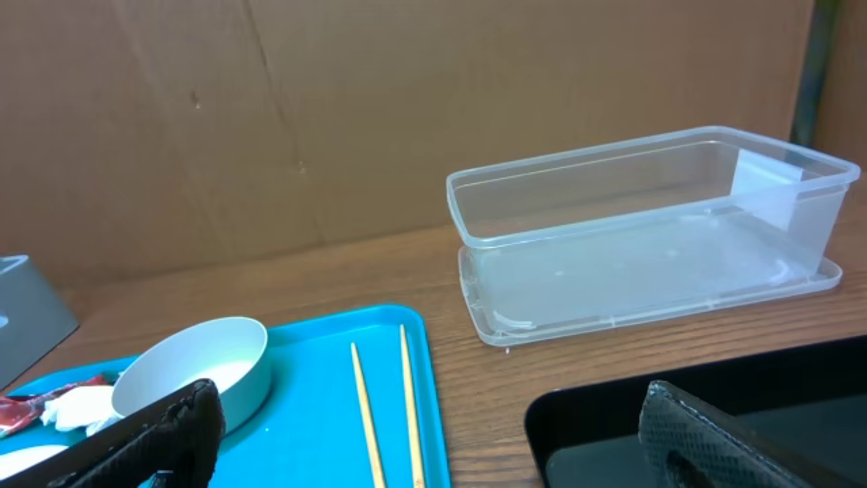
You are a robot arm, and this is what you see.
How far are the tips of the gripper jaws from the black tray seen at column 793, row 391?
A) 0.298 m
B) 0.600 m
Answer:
A
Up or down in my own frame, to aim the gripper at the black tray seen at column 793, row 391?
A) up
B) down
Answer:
B
